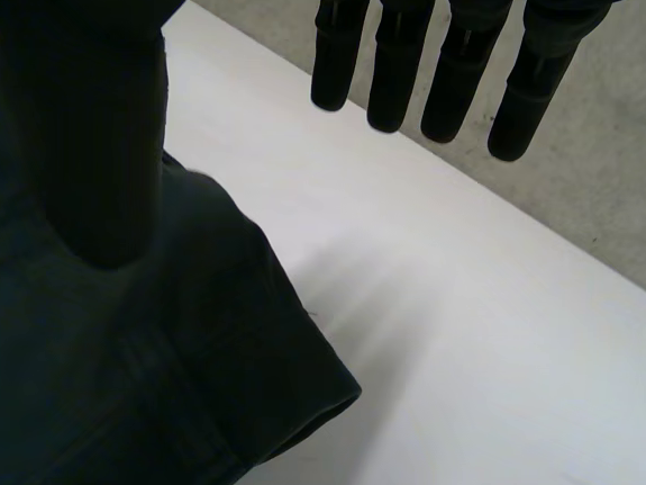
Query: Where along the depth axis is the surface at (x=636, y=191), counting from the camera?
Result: 503 millimetres.
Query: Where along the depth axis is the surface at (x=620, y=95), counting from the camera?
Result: 478 millimetres.
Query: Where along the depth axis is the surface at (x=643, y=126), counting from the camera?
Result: 478 millimetres.
